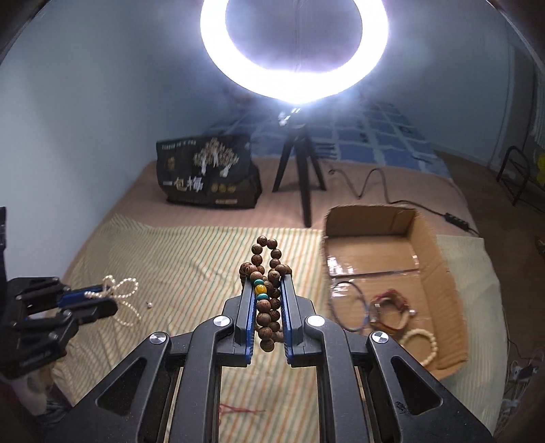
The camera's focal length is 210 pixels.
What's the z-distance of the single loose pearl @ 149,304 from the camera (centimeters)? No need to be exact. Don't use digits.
twenty-nine centimetres
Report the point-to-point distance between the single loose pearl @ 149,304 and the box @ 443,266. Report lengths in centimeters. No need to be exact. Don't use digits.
forty-five centimetres
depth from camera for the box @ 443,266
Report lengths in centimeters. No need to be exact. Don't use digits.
twenty-one centimetres
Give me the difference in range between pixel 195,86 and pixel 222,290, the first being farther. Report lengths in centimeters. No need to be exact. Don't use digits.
forty-six centimetres
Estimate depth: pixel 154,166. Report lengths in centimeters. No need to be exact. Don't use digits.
sixty-one centimetres
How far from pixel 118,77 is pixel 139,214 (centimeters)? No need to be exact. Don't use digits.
forty-five centimetres
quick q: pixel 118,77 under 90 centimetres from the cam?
yes
